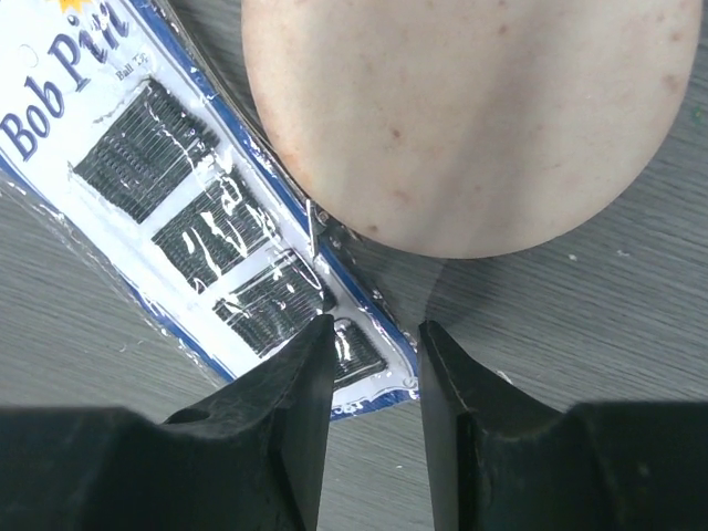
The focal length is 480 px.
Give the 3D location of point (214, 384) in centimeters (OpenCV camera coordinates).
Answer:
(-5.6, 4.8, 19.7)

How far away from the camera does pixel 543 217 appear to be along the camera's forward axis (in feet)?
0.350

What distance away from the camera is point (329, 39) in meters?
0.098

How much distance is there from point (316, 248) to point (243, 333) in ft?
0.163

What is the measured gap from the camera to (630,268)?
122mm

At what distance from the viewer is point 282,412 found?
0.076 m

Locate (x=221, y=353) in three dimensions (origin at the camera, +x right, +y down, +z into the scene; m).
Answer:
(-0.049, 0.033, 0.181)

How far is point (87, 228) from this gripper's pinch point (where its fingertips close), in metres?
0.100

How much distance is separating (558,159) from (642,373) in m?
0.082

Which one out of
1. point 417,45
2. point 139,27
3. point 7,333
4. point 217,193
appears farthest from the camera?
point 7,333

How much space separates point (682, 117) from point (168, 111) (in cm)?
12.4

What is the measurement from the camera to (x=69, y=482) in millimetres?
32

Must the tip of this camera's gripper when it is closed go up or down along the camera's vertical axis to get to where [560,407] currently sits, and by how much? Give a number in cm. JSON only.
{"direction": "down", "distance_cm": 2.8}

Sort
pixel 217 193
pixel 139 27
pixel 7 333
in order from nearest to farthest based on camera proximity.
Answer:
pixel 139 27 < pixel 217 193 < pixel 7 333

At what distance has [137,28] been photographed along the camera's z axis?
0.391ft

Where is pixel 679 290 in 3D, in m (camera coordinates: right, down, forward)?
(0.087, 0.007, 0.122)

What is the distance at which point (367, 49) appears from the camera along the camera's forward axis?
97mm

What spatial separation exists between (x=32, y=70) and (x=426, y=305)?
12.7 cm

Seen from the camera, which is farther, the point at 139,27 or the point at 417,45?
the point at 139,27

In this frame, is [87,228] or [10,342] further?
[10,342]

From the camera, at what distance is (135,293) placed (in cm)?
17.4

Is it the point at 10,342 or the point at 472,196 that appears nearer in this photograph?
the point at 472,196

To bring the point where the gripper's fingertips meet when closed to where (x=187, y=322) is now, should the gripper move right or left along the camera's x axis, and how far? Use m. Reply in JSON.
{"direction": "left", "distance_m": 0.066}

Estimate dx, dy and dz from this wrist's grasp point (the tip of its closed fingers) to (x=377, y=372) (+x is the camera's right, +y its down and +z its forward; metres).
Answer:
(0.002, 0.018, 0.019)

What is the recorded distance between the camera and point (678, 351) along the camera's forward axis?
0.132 meters

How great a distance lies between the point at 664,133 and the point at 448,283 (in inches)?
2.65
